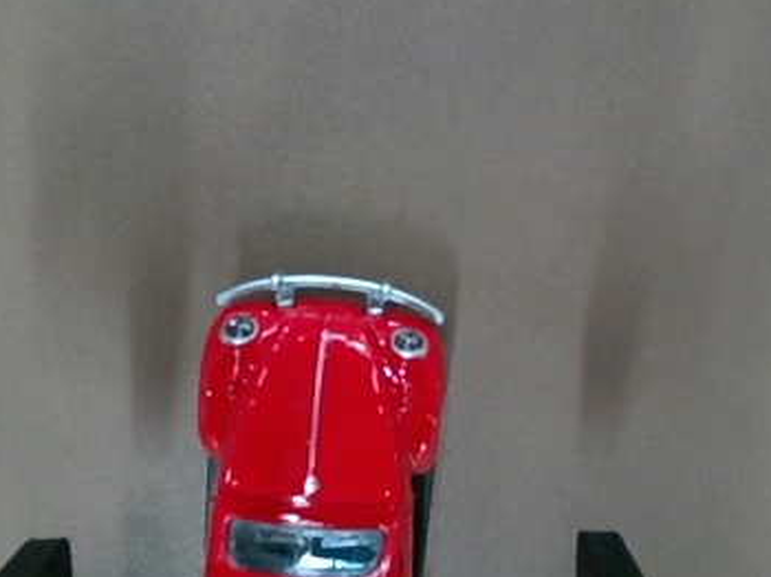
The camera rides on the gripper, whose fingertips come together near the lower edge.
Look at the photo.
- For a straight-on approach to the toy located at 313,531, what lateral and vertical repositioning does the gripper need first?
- Approximately 0.1 centimeters to the left and 1.4 centimeters up.
